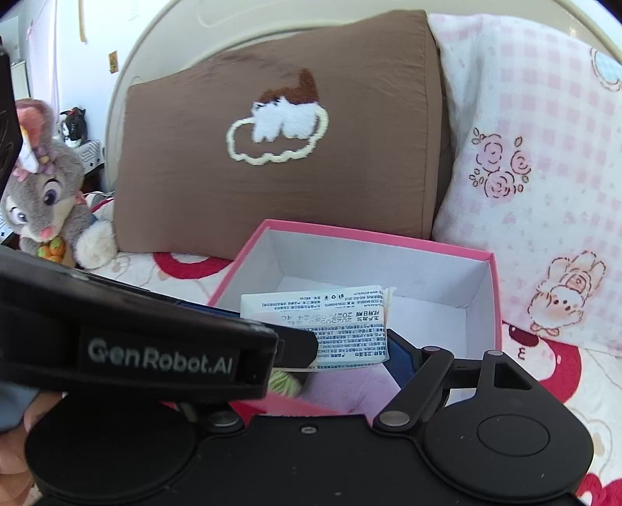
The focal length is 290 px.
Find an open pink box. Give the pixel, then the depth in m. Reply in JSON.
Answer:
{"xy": [350, 233], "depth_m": 0.339}

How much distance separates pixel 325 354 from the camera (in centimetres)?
12.7

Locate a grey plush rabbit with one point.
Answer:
[42, 194]

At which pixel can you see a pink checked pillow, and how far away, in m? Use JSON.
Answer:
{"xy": [536, 164], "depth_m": 0.217}

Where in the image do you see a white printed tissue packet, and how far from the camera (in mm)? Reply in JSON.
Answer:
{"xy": [331, 311], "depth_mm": 133}

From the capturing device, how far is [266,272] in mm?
395

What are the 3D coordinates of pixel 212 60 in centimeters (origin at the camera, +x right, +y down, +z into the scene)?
(-16.9, -36.9, 39.1)

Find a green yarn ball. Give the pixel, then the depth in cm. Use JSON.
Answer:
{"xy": [283, 382], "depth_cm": 26.6}

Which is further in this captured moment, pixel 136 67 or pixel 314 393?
pixel 136 67

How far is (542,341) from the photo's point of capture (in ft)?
0.982

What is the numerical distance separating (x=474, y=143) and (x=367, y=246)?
0.581ft

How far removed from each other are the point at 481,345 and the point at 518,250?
0.120 meters

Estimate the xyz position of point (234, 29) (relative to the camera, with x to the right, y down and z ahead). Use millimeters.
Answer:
(-132, -429, 374)

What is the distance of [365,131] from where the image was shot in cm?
28.7

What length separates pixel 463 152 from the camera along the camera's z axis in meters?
0.277

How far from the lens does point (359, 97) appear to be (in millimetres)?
273

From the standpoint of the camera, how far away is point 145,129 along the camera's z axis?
451 mm

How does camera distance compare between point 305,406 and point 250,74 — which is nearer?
point 305,406

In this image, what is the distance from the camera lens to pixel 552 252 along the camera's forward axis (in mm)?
249

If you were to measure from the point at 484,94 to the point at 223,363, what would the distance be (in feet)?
1.078

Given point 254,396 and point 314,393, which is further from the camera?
point 314,393

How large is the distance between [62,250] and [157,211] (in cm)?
25.5

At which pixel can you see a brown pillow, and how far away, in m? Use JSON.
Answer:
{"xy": [271, 164], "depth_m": 0.346}
